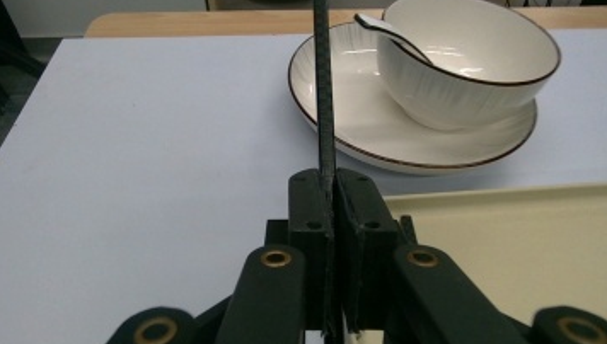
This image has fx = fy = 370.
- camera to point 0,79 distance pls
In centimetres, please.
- 121.7 cm
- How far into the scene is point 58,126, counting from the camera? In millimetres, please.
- 270 mm
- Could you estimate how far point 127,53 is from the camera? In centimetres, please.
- 33.7 cm
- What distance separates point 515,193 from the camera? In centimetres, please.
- 23.7 cm
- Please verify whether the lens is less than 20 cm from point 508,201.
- No
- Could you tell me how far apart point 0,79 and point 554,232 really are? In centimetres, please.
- 158.1 cm
